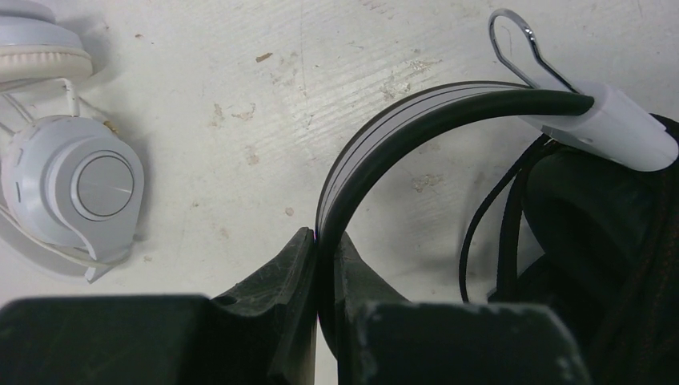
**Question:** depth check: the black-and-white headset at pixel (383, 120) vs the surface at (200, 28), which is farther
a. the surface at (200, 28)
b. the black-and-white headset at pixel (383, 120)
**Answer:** a

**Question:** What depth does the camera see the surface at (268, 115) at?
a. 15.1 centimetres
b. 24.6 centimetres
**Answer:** b

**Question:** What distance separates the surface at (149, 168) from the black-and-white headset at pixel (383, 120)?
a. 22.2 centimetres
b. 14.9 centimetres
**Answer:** a

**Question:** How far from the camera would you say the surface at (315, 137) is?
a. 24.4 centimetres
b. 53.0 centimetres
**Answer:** a

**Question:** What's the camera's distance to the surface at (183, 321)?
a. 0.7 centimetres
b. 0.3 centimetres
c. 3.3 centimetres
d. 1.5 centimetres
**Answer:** c

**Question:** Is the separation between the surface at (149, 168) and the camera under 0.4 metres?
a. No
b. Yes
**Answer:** b

